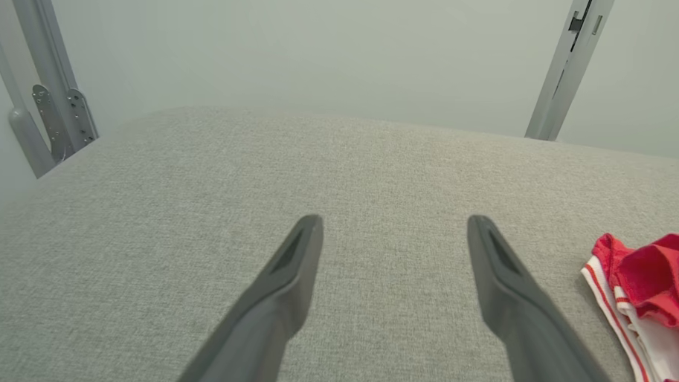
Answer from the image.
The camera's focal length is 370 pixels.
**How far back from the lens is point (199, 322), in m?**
0.207 m.

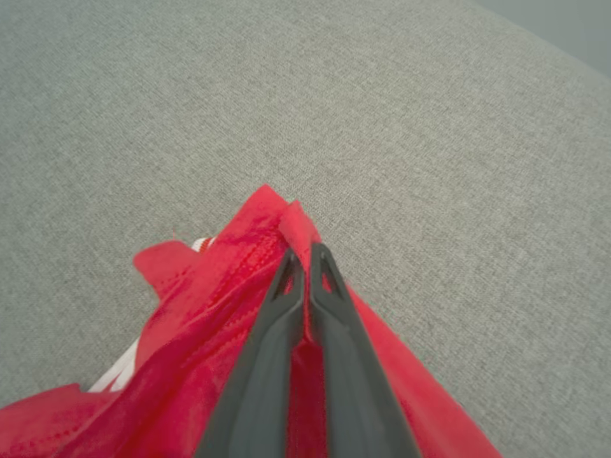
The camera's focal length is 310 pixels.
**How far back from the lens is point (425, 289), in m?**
0.141 m.

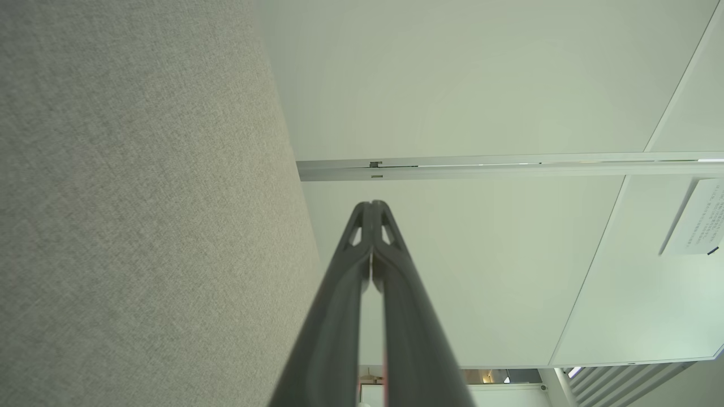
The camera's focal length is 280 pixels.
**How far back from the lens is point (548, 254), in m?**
0.826 m.

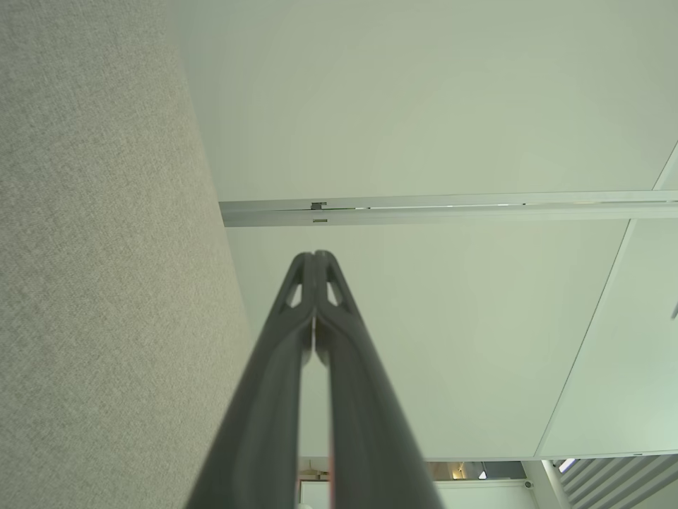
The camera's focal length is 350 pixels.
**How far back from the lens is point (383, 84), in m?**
0.625 m.

